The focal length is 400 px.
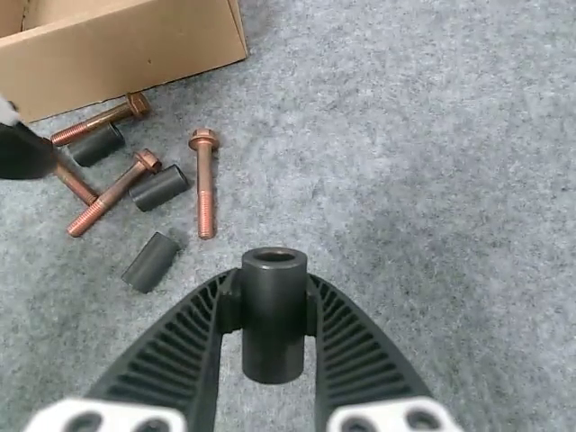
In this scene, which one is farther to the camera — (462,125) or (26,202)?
(26,202)

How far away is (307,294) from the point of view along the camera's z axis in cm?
12.2

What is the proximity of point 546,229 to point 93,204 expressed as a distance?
27.8cm

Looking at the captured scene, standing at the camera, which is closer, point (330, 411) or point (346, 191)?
point (330, 411)

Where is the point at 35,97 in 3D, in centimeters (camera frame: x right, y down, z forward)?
(-18.7, -8.5, 29.1)

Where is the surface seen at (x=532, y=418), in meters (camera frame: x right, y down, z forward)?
(0.115, 0.098, 0.197)

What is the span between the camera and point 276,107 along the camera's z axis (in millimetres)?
290

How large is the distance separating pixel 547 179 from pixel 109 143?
0.933 feet

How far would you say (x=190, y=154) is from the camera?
0.284 metres

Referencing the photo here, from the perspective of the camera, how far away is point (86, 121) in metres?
0.294

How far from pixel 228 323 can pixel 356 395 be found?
0.158ft

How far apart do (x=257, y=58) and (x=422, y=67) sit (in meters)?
0.122

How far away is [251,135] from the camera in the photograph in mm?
283

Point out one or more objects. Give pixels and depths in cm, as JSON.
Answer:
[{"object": "black sleeve", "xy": [274, 306], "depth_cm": 11.8}]

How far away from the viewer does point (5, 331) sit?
249mm

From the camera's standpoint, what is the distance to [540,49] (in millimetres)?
281

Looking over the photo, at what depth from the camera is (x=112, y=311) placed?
246 millimetres
